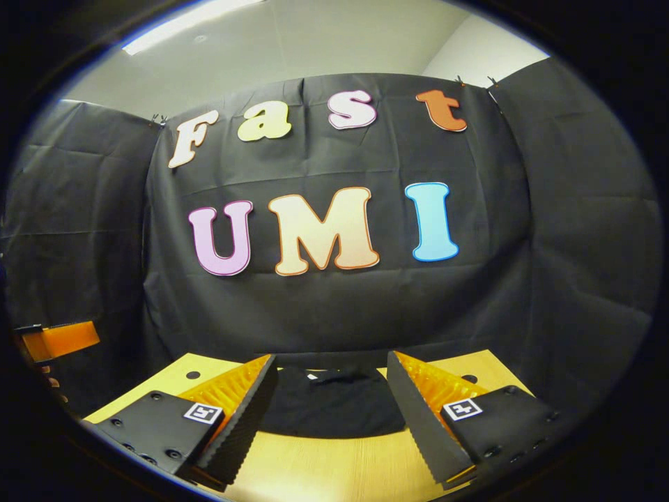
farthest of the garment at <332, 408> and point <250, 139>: point <250, 139>
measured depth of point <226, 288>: 80.8 cm
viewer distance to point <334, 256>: 77.5 cm
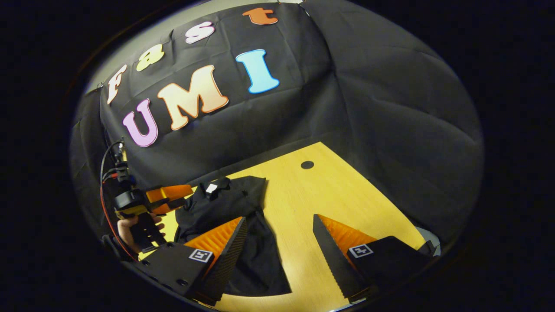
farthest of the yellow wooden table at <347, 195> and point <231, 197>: point <231, 197>
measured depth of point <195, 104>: 60.6 cm
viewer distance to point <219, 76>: 55.3 cm
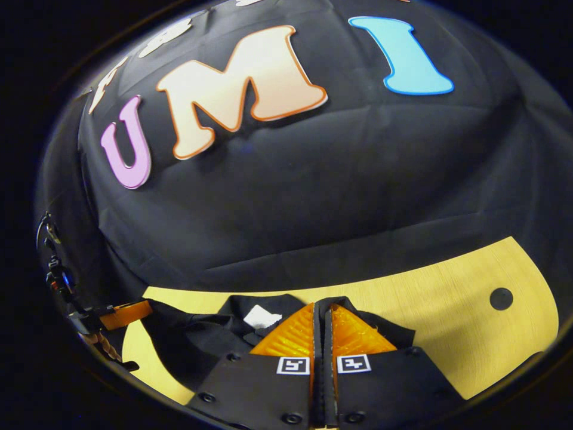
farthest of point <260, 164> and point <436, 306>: point <260, 164>
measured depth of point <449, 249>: 45.4 cm
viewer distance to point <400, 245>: 46.9 cm
